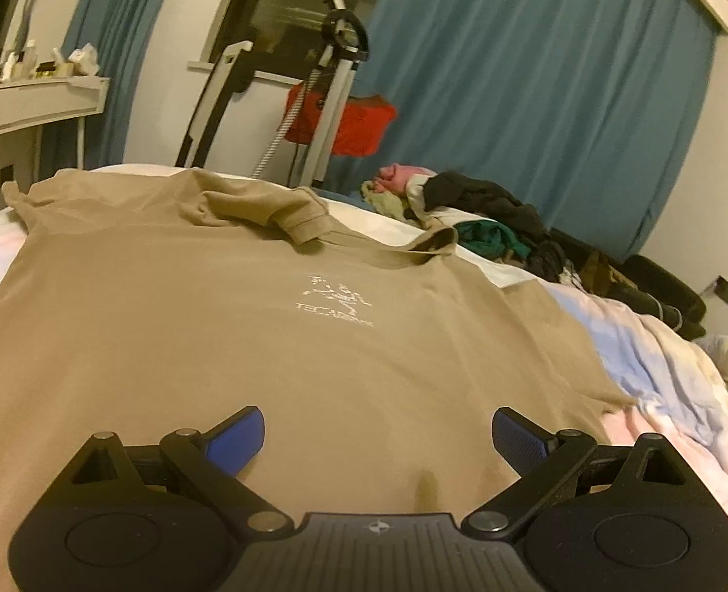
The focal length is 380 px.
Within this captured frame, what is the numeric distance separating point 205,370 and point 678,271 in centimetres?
205.7

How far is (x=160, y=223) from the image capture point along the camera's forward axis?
322 millimetres

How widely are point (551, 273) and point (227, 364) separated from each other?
120.3 centimetres

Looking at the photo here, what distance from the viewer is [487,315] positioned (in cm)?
38.5

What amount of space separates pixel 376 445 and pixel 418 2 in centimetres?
156.9

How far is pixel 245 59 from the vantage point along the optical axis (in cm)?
87.3

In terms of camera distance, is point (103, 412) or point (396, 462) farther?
point (396, 462)

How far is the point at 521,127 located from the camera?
1417 mm

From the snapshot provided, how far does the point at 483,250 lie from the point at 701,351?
2.424ft

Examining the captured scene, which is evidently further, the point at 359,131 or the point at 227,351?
the point at 359,131

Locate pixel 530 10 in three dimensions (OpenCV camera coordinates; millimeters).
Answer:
(679, -1221, 1147)

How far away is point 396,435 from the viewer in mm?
211

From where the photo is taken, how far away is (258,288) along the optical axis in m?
0.292

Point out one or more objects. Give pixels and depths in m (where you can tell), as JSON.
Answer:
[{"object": "tan polo shirt", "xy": [223, 322], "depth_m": 0.242}, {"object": "white desk", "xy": [31, 104]}]

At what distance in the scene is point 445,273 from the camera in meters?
0.422

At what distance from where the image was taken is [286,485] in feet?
0.523

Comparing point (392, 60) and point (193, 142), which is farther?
point (392, 60)

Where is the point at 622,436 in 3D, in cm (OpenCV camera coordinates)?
(25.6, 13.7, 29.4)
